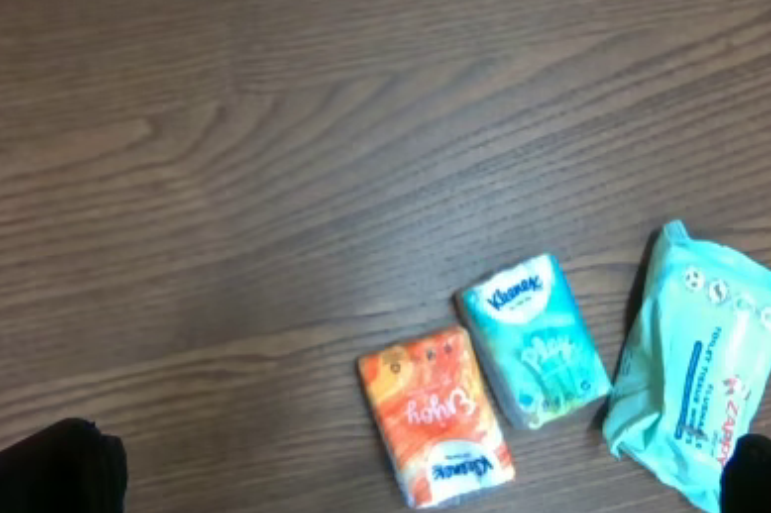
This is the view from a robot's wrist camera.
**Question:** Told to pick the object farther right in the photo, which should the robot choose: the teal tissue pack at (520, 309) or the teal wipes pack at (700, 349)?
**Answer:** the teal wipes pack

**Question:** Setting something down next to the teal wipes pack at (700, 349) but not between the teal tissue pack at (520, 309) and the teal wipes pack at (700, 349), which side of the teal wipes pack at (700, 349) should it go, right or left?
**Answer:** right

